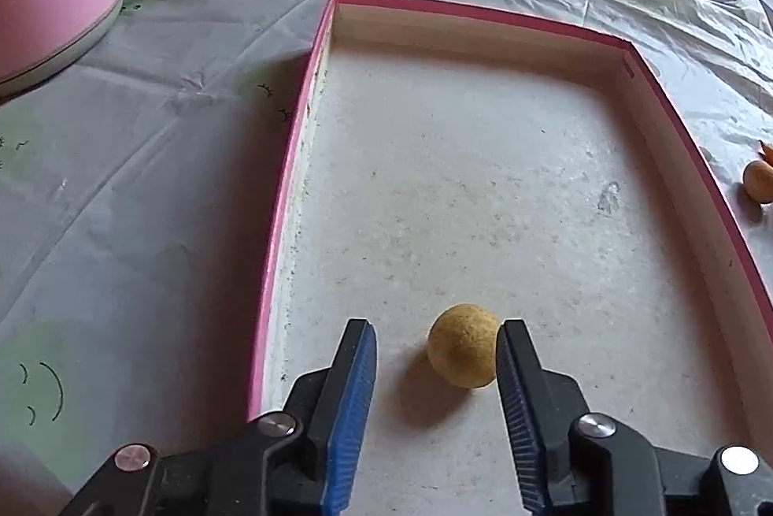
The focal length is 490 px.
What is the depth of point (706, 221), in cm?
20.6
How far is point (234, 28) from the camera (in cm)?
26.9
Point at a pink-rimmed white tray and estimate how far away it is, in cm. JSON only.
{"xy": [525, 167], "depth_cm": 22.7}
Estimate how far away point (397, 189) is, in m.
0.203
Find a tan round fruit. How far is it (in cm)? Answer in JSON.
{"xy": [464, 356], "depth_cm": 13.9}
